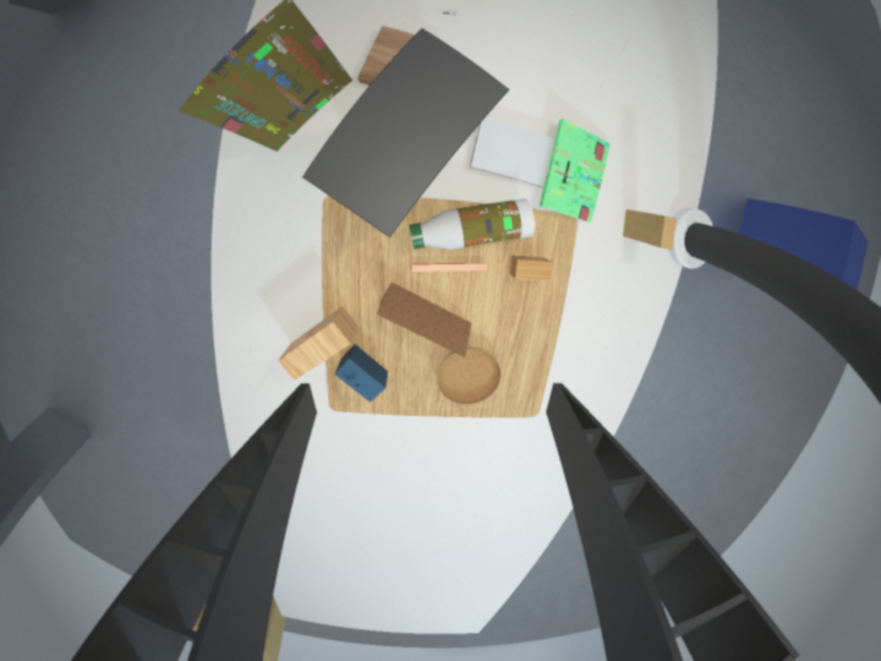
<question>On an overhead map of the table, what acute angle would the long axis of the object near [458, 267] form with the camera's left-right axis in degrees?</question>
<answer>0</answer>
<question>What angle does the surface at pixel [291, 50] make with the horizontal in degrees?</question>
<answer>78</answer>
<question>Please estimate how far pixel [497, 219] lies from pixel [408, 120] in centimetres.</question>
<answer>22.1</answer>
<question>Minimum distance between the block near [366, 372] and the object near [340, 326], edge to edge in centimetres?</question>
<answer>1.7</answer>
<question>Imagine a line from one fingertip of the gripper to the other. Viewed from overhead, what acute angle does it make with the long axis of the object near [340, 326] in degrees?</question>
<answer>33</answer>
